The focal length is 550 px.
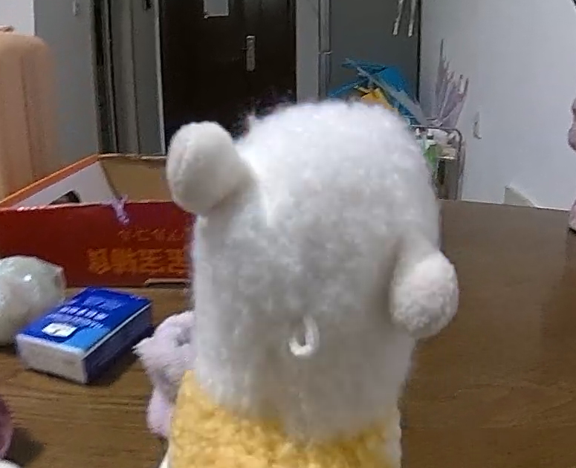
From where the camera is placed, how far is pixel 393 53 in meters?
2.986

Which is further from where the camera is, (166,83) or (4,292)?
(166,83)

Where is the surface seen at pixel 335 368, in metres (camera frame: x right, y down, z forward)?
(0.008, 0.022, 0.088)

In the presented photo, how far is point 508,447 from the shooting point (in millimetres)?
240

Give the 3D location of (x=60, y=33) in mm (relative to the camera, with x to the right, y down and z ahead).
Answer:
(-1279, -1213, 2878)

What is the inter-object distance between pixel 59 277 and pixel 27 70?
0.375 metres

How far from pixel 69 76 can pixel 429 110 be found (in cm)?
204.2

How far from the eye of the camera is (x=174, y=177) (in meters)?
0.082

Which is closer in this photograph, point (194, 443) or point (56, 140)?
point (194, 443)

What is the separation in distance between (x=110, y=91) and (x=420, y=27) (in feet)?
7.158

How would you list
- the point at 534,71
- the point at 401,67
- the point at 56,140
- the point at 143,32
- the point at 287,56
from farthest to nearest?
the point at 287,56 → the point at 143,32 → the point at 401,67 → the point at 534,71 → the point at 56,140

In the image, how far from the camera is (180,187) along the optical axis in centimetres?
8.2

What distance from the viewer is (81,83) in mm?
3233

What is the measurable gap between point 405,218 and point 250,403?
4.2 centimetres

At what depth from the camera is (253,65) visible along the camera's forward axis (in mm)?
4752

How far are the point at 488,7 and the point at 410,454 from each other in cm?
183.3

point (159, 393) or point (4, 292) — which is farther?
point (4, 292)

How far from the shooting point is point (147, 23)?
14.537 feet

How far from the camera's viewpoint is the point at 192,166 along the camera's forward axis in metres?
0.081

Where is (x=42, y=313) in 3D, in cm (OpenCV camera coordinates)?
(-15.8, 4.6, 33.0)

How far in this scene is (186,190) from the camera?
82 mm

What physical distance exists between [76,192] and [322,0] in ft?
8.890

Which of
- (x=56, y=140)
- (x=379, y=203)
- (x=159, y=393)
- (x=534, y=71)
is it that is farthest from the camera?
(x=534, y=71)
